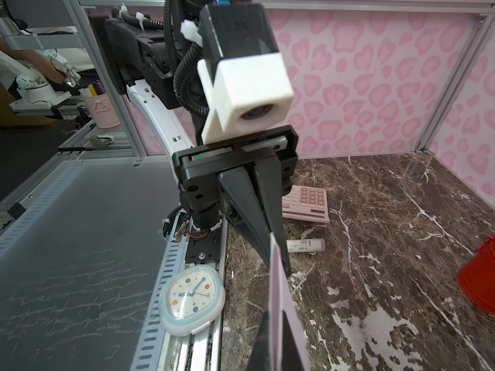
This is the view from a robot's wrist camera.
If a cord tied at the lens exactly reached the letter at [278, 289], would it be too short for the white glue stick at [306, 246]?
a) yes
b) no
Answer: a
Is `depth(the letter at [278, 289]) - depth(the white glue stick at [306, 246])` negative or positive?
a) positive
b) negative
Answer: b
